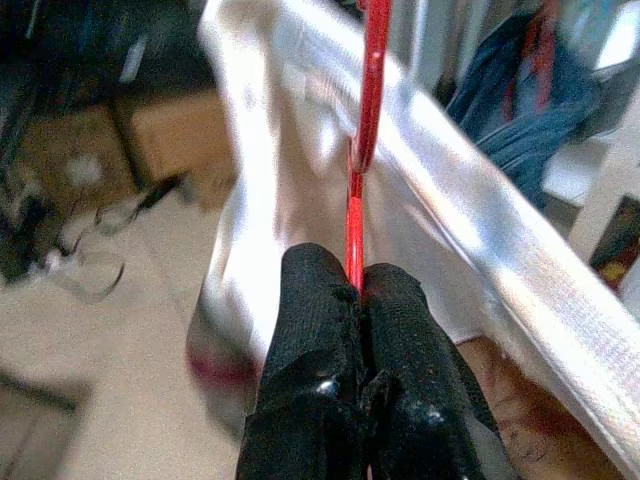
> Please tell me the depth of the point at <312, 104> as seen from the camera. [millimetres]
Somewhere near 146 mm.
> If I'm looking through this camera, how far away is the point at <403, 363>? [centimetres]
6.1 cm from the camera.
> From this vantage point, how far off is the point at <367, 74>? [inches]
Maybe 3.3 in.
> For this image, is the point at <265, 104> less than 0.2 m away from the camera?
Yes
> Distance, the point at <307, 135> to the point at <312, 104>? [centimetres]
roughly 1.1 cm
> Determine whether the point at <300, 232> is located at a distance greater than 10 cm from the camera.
Yes
